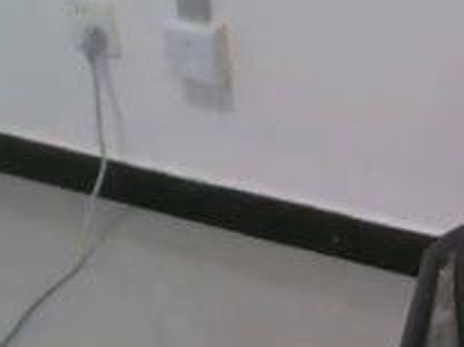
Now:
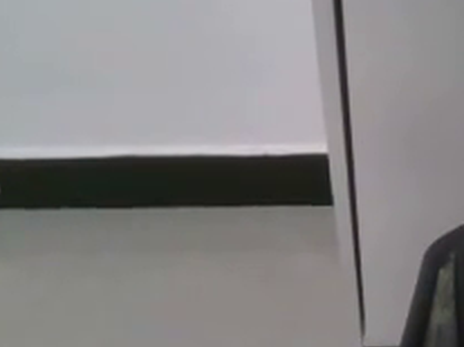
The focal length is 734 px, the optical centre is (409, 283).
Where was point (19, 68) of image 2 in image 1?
[396, 154]
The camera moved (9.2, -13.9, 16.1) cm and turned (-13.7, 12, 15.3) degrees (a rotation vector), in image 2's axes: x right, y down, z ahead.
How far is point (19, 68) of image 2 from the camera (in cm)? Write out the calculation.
In image 1: (396, 154)
Lens distortion: small
Corrected for the turn = (396, 154) rotated by (13.7, -12, -15.3) degrees = (171, -14)
Disparity in x = 171 - 19 = 152 px
Pixels from centre = 171 - 409 = -238 px
Depth = (focal length * move right - pixels from centre * move ahead) / disparity = (734 * 9.2 - (-238) * 16.1) / 152 = (6752.8 - (-3831.8)) / 152 = 10584.6 / 152 = 69.6 cm
